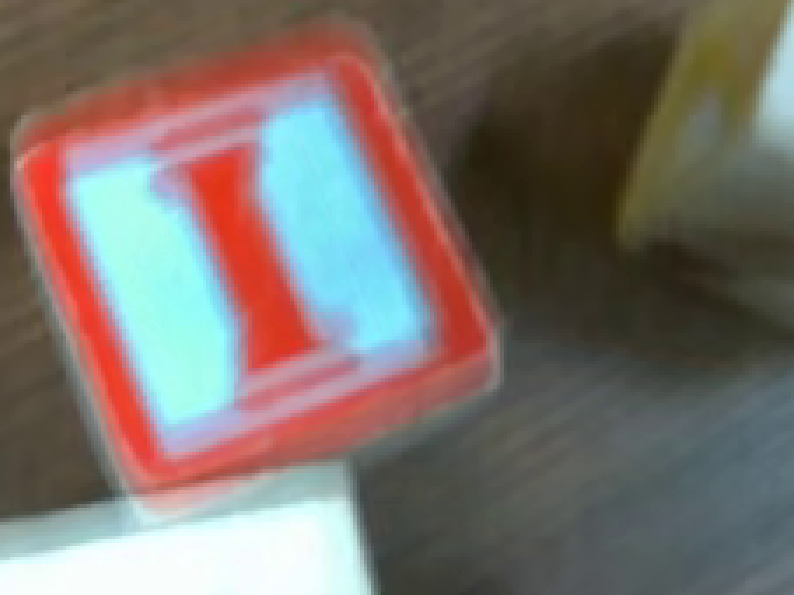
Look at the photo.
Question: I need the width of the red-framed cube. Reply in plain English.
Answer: Probably around 0.032 metres.

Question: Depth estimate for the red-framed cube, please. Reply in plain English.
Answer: The red-framed cube sits about 0.090 metres away.

